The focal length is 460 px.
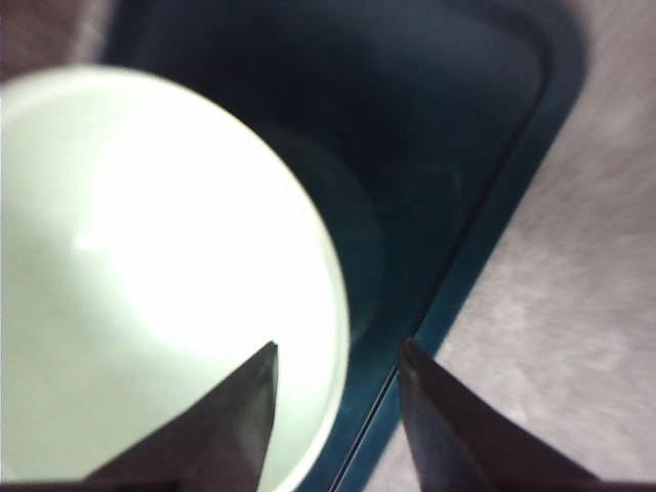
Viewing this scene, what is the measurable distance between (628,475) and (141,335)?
18.5cm

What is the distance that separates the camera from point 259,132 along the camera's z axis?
17.1 cm

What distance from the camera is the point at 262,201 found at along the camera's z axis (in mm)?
130

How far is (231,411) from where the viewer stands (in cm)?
8.7

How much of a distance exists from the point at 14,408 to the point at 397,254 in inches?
5.32

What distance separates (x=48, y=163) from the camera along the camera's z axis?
0.128m

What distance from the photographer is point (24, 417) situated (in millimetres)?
150

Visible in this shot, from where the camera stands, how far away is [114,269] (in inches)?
6.40

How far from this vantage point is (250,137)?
0.112 metres

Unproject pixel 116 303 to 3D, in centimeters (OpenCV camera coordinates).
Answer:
(-7.9, 2.1, 16.7)

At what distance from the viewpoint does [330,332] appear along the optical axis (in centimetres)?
11.4

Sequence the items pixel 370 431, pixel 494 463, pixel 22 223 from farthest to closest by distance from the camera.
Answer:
pixel 370 431
pixel 22 223
pixel 494 463

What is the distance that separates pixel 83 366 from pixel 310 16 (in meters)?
0.146

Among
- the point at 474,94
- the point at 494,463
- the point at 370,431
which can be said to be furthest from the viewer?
the point at 370,431

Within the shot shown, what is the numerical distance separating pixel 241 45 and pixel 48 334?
119 millimetres

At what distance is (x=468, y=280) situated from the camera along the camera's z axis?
16.5 cm

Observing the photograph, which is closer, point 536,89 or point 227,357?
point 536,89

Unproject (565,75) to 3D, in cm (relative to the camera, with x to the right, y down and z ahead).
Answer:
(7.1, -5.3, 14.6)

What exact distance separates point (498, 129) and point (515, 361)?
82 millimetres

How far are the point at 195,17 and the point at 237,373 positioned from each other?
5.14 inches

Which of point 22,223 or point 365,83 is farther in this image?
point 365,83

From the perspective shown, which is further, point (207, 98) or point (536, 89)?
point (207, 98)

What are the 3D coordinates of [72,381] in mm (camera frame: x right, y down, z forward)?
(-93, 48, 163)
